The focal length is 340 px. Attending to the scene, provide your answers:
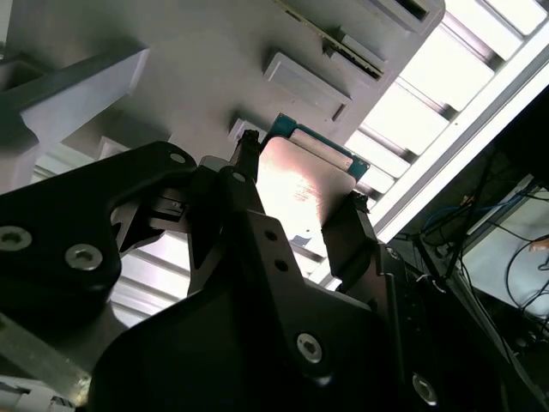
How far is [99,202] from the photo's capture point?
0.077 m

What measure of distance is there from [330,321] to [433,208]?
1.366m

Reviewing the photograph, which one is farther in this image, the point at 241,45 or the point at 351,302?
the point at 241,45

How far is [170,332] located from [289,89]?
0.181 metres

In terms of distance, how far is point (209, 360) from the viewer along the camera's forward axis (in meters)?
0.061

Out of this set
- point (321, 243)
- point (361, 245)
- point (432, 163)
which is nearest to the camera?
point (361, 245)

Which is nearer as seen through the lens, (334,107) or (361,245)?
(361,245)

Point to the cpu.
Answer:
[302, 190]

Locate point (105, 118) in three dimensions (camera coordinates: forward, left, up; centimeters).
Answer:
(23.3, 11.6, 5.9)

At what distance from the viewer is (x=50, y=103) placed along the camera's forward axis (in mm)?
123

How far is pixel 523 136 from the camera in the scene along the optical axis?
3.307 feet

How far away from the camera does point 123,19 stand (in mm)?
200

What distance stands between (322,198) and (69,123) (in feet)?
0.383

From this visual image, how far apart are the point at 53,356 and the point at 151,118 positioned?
202 mm

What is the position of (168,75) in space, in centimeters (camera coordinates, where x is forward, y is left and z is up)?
(21.7, 6.7, 8.2)

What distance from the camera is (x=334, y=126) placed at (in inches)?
9.21

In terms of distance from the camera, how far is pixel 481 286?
1.337 m

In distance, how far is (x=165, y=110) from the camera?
0.230 m
